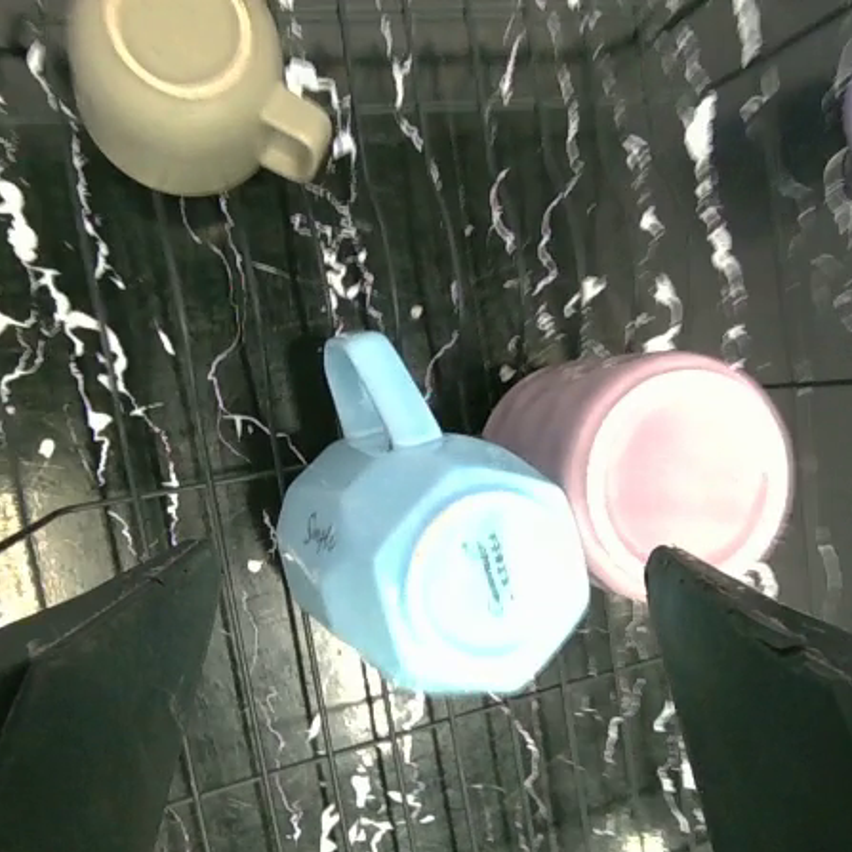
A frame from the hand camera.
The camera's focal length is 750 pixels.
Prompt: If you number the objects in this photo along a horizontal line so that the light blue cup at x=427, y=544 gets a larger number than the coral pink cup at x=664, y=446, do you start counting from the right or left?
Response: right

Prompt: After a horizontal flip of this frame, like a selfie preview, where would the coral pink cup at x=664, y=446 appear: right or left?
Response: left

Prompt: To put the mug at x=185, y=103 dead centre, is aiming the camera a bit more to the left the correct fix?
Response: yes

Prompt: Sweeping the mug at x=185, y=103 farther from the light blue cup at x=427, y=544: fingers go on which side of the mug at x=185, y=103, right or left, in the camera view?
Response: right

